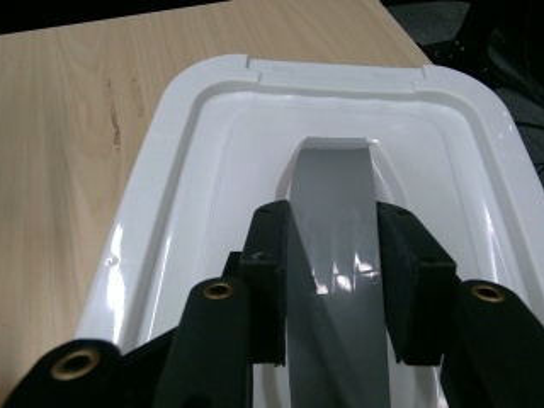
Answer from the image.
[request] Give the depth of point 0,306 relative to the camera.
[reply] 26.2 cm
[request] In three-dimensional space, how far apart are the box lid near 191,162 and point 130,136?
[reply] 20.6 cm
[request] Quick one: the box lid near 191,162 nearer the lens than point 34,84?
[reply] yes
